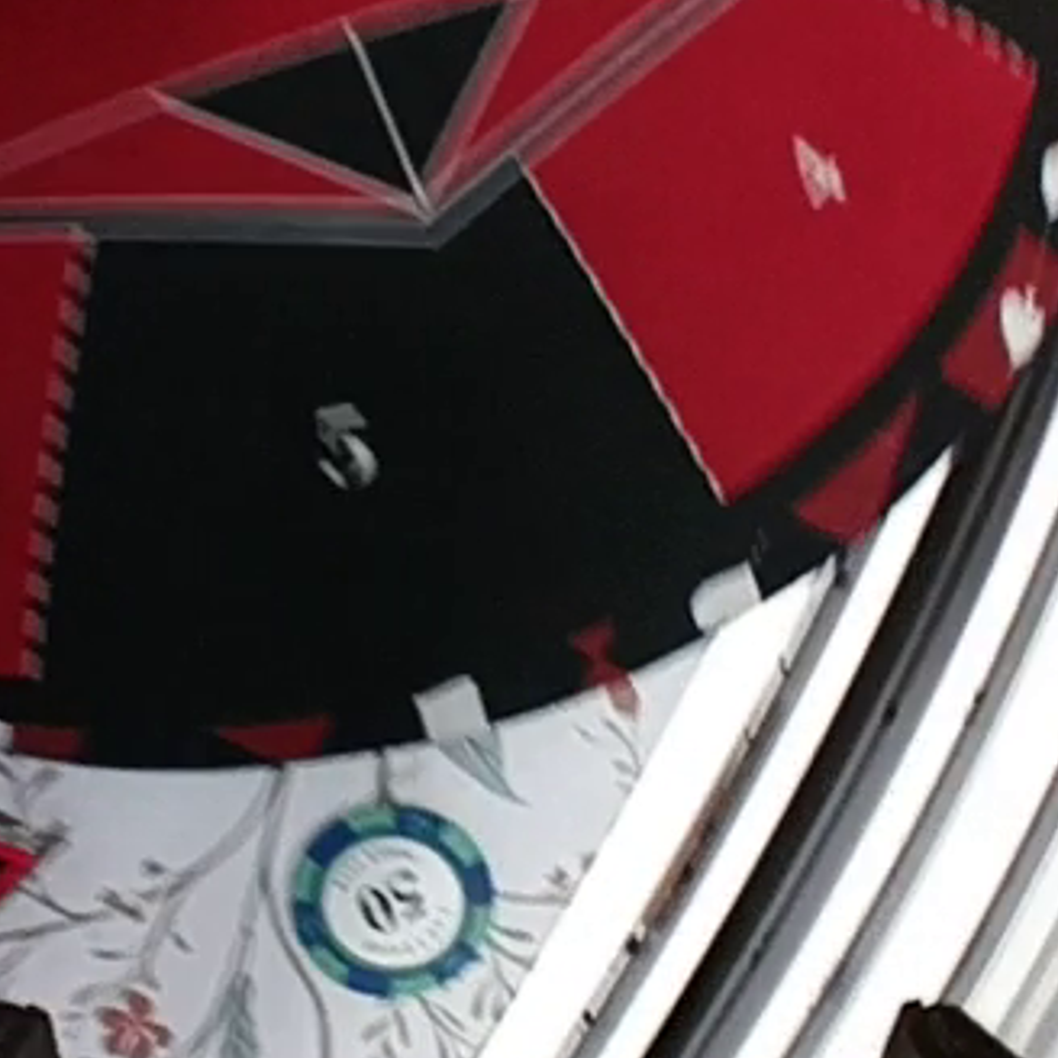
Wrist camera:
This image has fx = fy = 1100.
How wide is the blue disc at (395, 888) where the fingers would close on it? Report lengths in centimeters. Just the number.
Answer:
3.9
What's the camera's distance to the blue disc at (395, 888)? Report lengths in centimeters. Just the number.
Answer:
20.5
